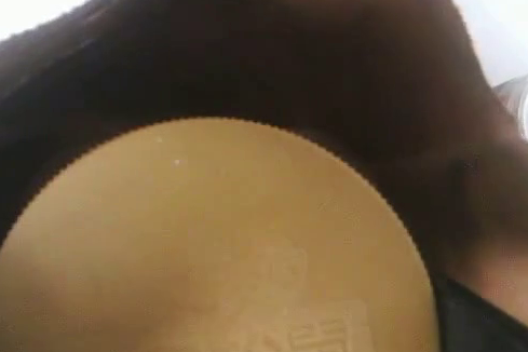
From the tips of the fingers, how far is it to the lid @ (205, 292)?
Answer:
20 mm
